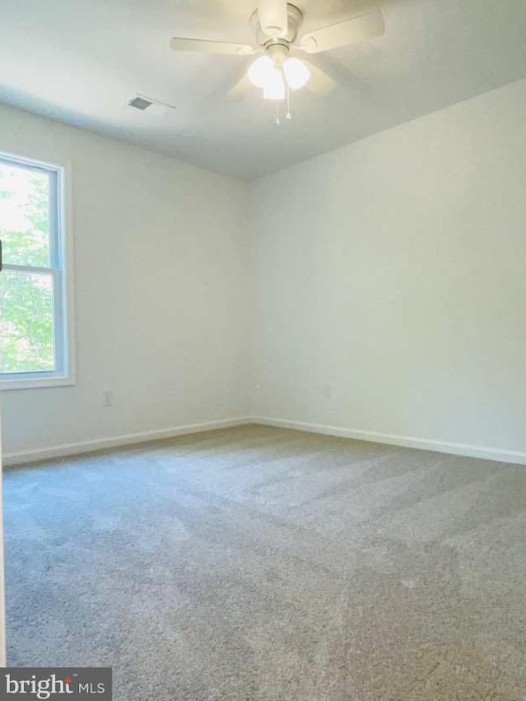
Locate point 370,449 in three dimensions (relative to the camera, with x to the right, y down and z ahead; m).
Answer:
(0.82, 0.76, 3.39)

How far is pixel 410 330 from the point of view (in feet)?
11.5

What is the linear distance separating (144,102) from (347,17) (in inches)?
57.4

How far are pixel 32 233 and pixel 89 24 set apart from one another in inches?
59.8

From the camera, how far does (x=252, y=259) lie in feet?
15.4

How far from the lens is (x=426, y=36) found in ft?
7.89

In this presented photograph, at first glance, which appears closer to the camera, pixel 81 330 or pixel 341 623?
pixel 341 623

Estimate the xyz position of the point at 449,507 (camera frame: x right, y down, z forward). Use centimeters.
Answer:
(92, 78, 217)

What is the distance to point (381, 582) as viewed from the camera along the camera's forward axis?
149 centimetres

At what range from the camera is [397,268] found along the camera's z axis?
3.56 metres

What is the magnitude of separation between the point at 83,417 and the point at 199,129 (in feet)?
8.01

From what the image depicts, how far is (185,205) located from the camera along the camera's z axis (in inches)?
163

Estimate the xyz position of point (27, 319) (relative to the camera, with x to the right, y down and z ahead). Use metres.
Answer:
(-1.74, -0.23, 3.25)

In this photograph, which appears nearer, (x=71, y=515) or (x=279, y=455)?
(x=71, y=515)

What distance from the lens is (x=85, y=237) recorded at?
3.47 m

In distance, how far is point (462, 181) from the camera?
3.19 meters

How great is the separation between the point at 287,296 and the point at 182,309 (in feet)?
3.41

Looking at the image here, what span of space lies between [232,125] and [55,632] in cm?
334

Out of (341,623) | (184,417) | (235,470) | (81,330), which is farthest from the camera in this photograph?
(184,417)

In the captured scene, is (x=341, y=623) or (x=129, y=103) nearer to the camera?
(x=341, y=623)

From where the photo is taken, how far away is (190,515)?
2.12m

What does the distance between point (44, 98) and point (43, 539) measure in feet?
9.15

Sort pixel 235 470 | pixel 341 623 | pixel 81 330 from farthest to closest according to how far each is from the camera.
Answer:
1. pixel 81 330
2. pixel 235 470
3. pixel 341 623
